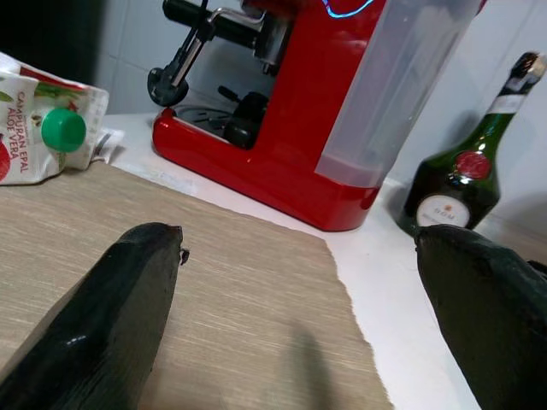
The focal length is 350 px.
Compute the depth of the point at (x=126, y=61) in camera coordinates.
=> Approx. 59.9 cm.
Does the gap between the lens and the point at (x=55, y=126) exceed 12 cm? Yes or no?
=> Yes.
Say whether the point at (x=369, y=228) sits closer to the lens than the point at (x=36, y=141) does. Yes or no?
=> No.
